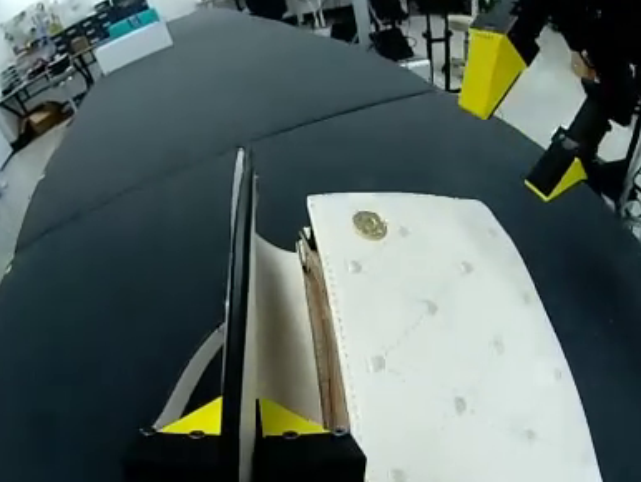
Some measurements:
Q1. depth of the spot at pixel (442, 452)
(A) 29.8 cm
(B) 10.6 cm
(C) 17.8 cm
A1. (B)

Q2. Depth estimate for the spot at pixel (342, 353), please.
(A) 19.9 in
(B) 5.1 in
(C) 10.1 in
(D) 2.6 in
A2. (B)

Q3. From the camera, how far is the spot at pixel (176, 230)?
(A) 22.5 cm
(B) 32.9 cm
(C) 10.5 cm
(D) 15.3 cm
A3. (B)

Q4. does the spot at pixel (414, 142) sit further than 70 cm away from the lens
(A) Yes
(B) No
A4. (B)

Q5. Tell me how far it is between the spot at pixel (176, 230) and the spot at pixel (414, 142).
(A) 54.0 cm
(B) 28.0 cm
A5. (B)

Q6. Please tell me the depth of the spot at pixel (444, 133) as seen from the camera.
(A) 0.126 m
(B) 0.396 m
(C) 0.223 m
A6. (B)

